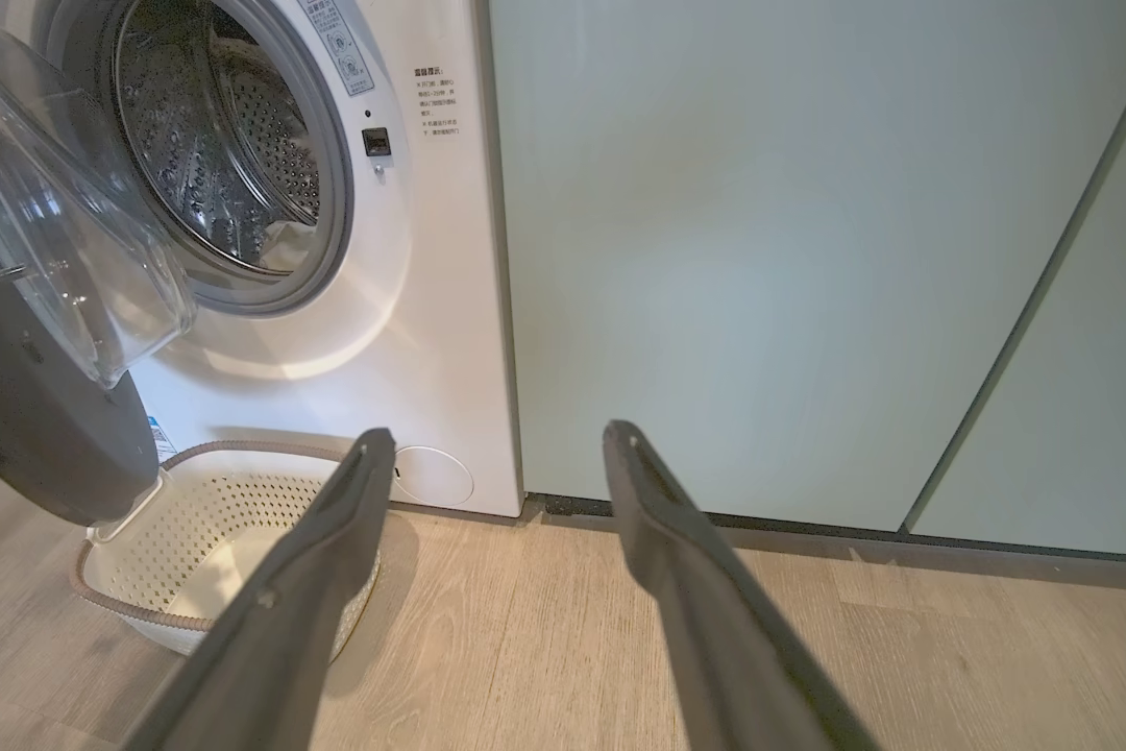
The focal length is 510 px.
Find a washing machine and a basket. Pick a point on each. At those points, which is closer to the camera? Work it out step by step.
Washing machine: at (450, 314), depth ≈ 48.7 cm
Basket: at (231, 511), depth ≈ 68.5 cm
Compare the depths: 48.7 < 68.5
Closer: washing machine
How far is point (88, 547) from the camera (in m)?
0.521
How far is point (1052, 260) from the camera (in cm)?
34.7
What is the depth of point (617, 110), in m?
0.355
